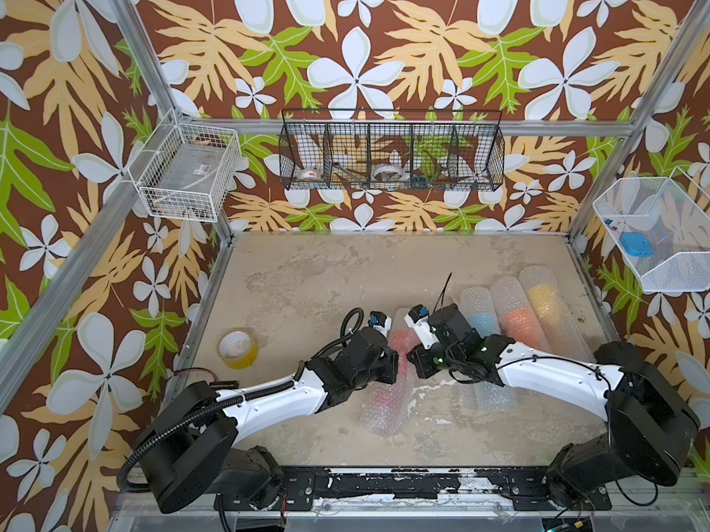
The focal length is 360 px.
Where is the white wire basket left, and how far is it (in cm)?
(182, 171), 87.0 cm
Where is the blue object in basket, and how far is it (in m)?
(639, 245), 0.834 m
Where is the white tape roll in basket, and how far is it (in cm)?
(382, 173), 98.7 cm
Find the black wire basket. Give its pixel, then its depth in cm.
(343, 148), 101.9 cm
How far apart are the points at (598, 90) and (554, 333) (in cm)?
61.4
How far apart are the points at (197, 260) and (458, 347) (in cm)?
83.0
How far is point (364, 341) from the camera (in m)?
0.65
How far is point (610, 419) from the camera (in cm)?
44.8
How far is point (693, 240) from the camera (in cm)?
77.6
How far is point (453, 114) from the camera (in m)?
0.94
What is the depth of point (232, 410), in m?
0.47
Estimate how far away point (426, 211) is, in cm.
120.3
